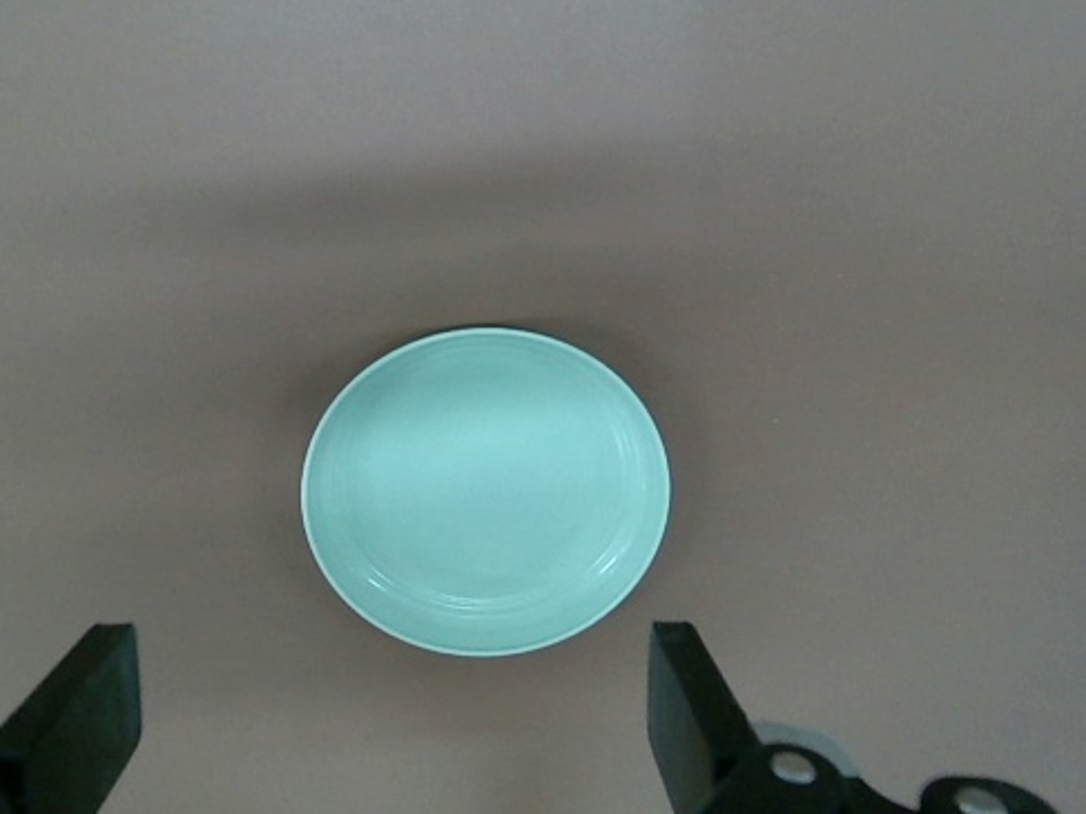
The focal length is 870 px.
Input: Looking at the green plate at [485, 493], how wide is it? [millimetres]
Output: Just about 196 mm.
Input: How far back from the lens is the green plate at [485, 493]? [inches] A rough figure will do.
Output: I'd say 19 in.
